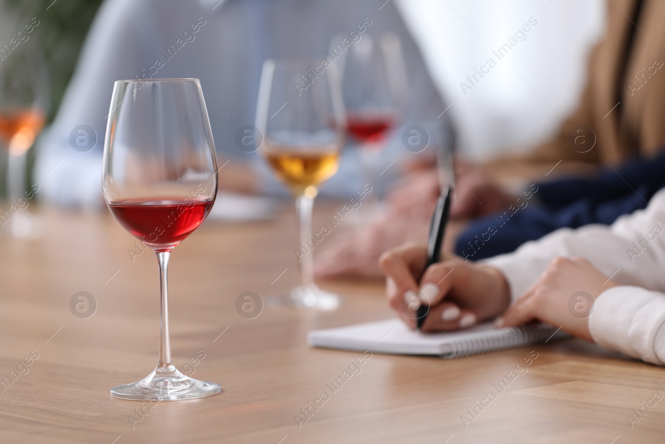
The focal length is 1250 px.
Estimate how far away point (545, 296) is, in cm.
89.3
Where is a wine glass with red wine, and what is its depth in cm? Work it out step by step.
Pixel: (160, 193)
Opposite edges: (158, 81), (166, 398)
Size in pixels = sqrt((166 - 158)**2 + (398 - 81)**2) = 317 px
True size ~ 19.8 cm
Distance = focal length * true size / size in pixels = 1250 * 19.8 / 317 = 78.1 cm
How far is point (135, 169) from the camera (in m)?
0.78
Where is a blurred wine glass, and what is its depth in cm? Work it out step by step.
Pixel: (302, 147)
Opposite edges: (296, 61), (312, 307)
Size in pixels = sqrt((312 - 296)**2 + (307 - 61)**2) = 247 px
True size ~ 22.7 cm
Distance = focal length * true size / size in pixels = 1250 * 22.7 / 247 = 114.9 cm
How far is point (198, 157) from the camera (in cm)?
77.9
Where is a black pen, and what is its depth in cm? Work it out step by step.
Pixel: (435, 242)
Opposite edges: (418, 329), (447, 185)
Size in pixels = sqrt((447 - 418)**2 + (329 - 185)**2) = 147 px
True size ~ 11.0 cm
Distance = focal length * true size / size in pixels = 1250 * 11.0 / 147 = 93.5 cm
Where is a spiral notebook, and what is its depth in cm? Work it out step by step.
Pixel: (431, 341)
Opposite edges: (307, 339), (567, 337)
Size in pixels = sqrt((567 - 307)**2 + (339 - 337)**2) = 260 px
True size ~ 18.5 cm
Distance = focal length * true size / size in pixels = 1250 * 18.5 / 260 = 88.9 cm
